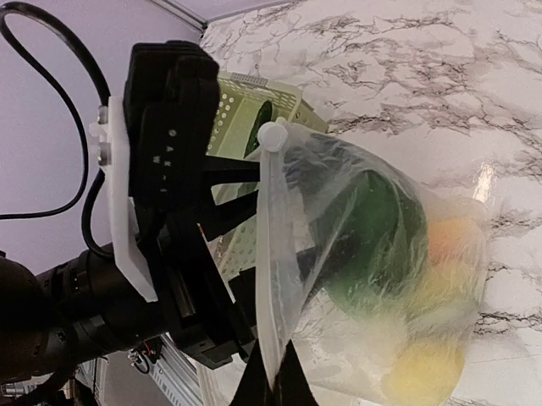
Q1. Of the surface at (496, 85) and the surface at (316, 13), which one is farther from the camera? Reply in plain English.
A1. Comparing how far the surface at (316, 13) and the surface at (496, 85) are from the camera, the farther is the surface at (316, 13).

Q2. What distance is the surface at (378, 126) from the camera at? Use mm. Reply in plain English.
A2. The surface at (378, 126) sits 331mm from the camera.

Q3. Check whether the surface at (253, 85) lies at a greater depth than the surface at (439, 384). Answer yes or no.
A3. Yes

